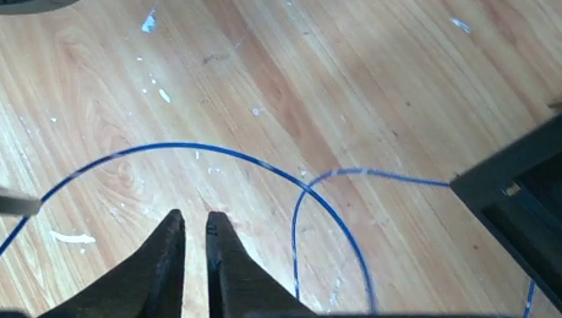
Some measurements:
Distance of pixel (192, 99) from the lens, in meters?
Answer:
That's 0.283m.
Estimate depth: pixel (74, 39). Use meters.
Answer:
It's about 0.304m away.
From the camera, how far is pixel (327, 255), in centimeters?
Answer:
It's about 26.6cm away.
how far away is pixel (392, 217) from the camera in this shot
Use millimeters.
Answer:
257mm, roughly.
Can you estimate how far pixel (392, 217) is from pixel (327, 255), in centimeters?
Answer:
~3.7cm
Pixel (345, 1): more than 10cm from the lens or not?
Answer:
yes
